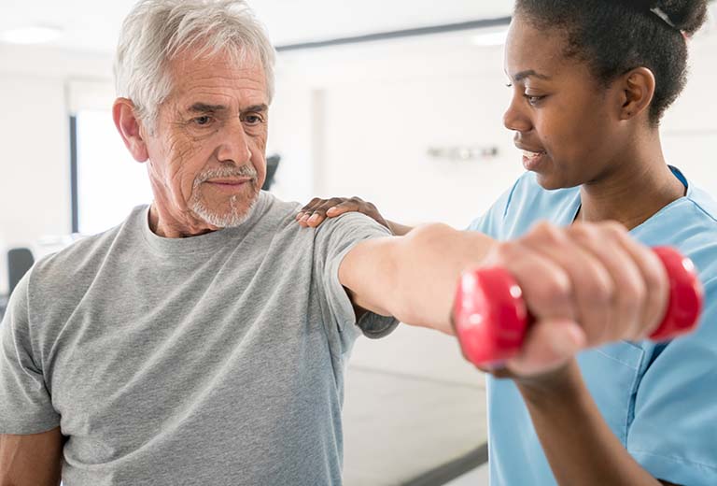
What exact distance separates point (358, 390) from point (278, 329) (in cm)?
126

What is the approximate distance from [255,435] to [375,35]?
5.92 metres

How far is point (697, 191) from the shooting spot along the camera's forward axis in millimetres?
1057

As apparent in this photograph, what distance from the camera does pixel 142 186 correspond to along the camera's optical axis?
7586 mm

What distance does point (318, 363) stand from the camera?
1.08 metres

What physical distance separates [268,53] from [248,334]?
0.47m

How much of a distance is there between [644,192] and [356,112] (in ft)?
24.1

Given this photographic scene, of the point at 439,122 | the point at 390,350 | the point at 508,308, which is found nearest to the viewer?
the point at 508,308

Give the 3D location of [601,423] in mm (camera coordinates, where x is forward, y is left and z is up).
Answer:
(645, -217, -161)

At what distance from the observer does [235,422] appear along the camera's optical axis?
3.43ft

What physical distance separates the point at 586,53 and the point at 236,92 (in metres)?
0.53

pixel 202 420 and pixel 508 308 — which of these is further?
pixel 202 420

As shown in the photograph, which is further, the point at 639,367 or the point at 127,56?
the point at 127,56

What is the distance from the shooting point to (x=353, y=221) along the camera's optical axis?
1.07 meters

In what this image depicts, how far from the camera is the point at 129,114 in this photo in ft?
4.21

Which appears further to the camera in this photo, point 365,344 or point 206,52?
point 365,344

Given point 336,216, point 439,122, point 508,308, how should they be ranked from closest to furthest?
point 508,308, point 336,216, point 439,122

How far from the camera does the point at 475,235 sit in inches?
29.9

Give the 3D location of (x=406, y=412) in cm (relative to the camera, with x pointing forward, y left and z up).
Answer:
(213, -14, -50)

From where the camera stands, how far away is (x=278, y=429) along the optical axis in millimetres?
1041

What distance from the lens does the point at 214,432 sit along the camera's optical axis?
1.05m

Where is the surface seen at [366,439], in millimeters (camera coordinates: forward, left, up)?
(1921, -21, -521)

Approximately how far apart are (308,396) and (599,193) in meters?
0.53
